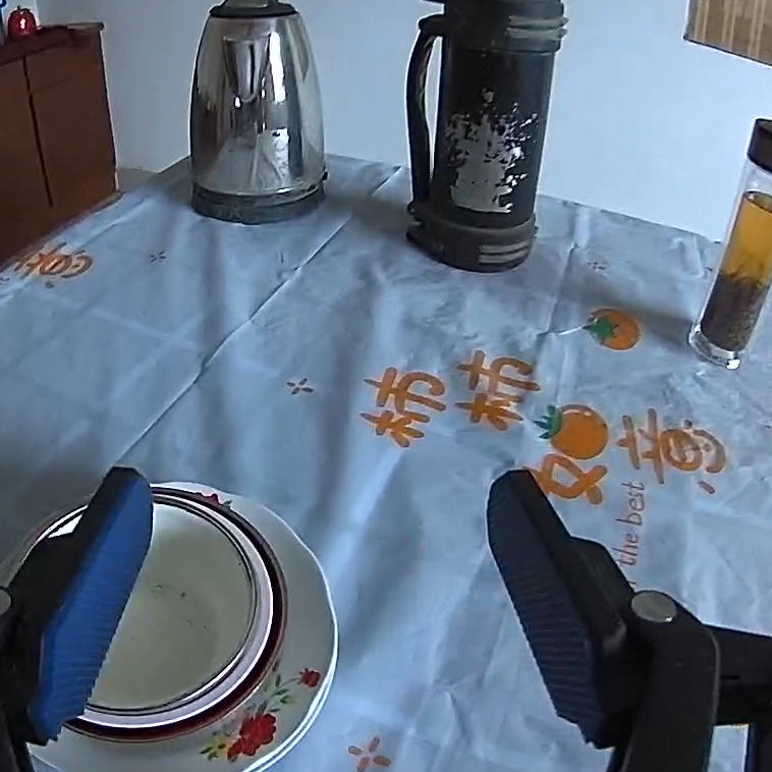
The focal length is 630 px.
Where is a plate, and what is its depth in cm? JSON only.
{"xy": [205, 761], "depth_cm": 21.5}
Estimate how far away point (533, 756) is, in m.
0.24
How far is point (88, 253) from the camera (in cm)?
63.9
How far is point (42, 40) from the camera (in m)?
2.13
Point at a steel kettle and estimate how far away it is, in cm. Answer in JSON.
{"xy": [256, 94], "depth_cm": 62.8}
